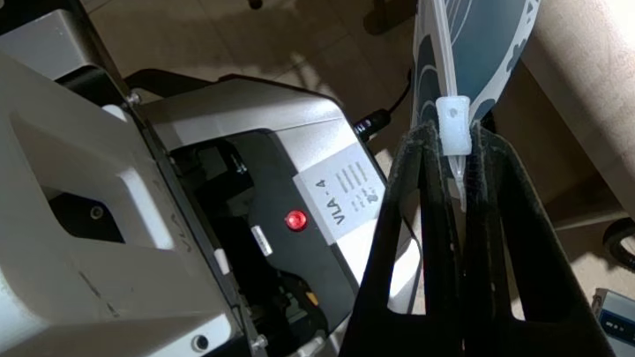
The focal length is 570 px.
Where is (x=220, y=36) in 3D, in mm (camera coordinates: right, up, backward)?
(-172, 262, -1079)

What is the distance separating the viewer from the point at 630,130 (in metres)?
0.233

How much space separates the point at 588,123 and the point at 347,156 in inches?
19.61

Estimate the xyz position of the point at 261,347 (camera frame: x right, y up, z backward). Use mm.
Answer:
(-40, -127, -445)

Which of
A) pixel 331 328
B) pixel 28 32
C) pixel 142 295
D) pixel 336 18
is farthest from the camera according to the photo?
pixel 336 18

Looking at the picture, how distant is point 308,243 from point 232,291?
30.7 cm

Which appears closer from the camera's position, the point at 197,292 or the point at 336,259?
the point at 197,292

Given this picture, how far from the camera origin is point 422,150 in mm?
113

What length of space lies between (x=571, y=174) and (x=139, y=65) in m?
0.814

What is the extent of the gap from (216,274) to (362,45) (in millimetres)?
686

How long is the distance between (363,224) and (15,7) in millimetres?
437

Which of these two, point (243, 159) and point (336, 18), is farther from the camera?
point (336, 18)

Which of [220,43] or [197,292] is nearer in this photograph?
[197,292]

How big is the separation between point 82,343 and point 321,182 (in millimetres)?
501

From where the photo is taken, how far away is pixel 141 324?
0.295m

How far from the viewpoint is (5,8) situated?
0.471 metres

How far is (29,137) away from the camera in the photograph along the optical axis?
0.958ft

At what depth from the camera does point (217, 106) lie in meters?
0.786

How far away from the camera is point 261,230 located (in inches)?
29.84

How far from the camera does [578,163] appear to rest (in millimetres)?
982

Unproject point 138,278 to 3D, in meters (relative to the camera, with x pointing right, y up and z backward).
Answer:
(-0.088, -0.050, -0.305)

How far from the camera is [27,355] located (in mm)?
230

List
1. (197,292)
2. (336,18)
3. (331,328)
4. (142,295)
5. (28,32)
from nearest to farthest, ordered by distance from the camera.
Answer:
1. (142,295)
2. (197,292)
3. (28,32)
4. (331,328)
5. (336,18)
